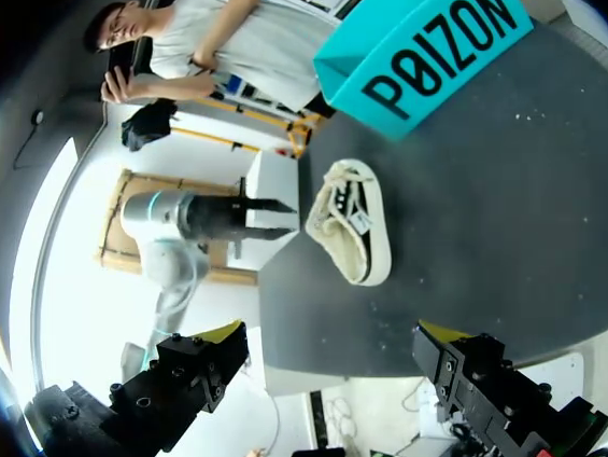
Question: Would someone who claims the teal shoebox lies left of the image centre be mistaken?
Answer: Yes

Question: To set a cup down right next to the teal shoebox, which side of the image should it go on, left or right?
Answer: Right

